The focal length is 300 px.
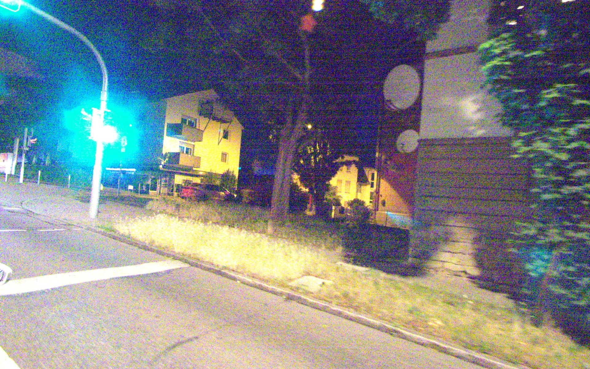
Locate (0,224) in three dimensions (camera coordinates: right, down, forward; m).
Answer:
(-6.93, 0.70, 7.09)

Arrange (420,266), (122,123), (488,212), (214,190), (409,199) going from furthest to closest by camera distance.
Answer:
(122,123) > (214,190) > (409,199) > (420,266) > (488,212)

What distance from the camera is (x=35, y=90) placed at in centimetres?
2164

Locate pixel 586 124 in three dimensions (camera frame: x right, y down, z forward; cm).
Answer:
(342, -77, 357)

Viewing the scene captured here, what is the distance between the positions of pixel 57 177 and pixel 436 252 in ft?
91.6

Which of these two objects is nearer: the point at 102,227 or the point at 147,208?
the point at 102,227

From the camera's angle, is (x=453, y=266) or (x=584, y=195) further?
(x=453, y=266)

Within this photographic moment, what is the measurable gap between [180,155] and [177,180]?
305cm

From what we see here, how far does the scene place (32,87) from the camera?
906 inches

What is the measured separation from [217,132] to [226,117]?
239 cm

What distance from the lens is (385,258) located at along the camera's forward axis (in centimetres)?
783

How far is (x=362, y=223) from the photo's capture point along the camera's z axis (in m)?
13.9

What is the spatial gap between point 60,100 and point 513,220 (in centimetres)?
3088

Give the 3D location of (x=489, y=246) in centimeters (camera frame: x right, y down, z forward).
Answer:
(404, 108, 633)

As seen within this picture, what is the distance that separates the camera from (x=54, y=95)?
22.8m

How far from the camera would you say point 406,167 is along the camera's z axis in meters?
19.8

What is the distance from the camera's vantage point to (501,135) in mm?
6439

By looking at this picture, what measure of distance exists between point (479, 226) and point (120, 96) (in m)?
39.0

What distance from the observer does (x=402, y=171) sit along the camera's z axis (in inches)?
795

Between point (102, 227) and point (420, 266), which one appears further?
point (102, 227)

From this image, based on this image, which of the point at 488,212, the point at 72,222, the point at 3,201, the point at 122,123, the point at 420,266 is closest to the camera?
the point at 488,212

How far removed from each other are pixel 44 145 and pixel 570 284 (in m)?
60.9

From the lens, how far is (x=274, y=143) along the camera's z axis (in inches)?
974
